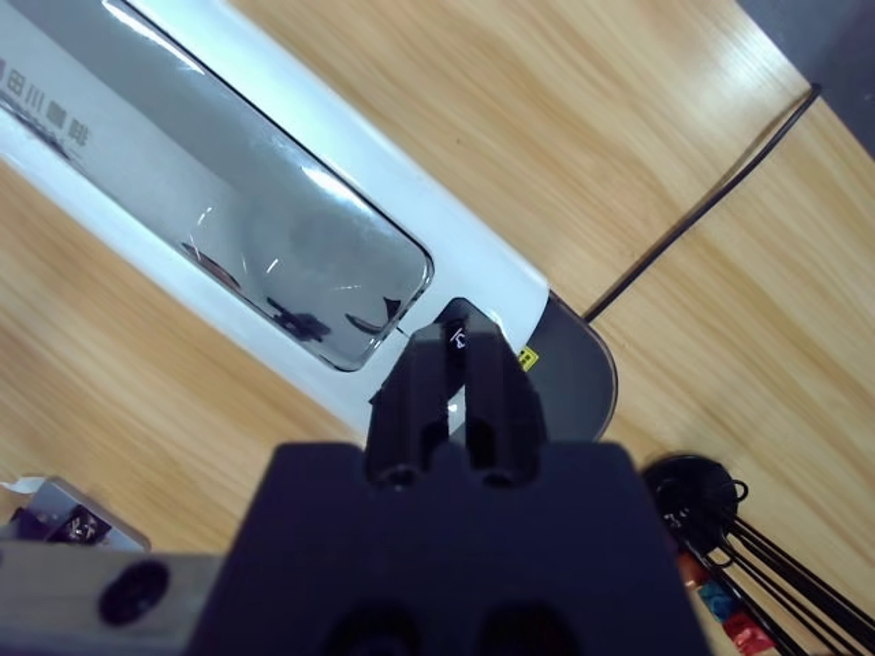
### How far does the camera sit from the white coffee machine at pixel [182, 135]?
12.3 cm

